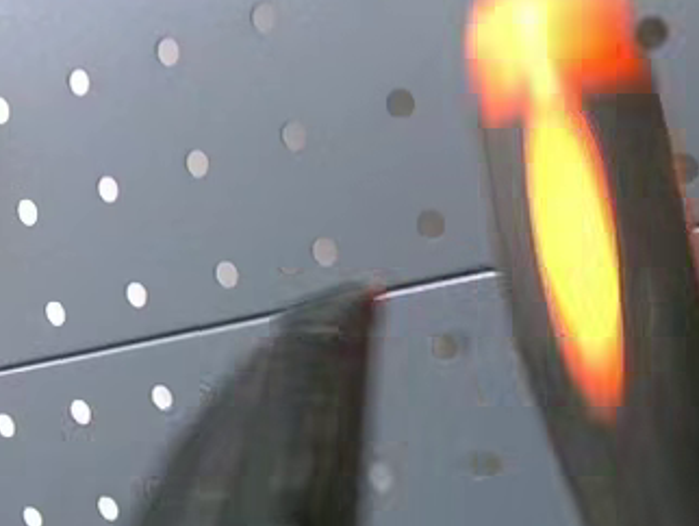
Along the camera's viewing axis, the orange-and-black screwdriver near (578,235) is 10 cm out.
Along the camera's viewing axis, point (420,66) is 18 cm out.
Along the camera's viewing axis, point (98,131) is 21 cm out.
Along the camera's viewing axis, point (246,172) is 20 cm out.
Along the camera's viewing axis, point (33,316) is 23 cm out.
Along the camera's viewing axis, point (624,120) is 11 cm out.
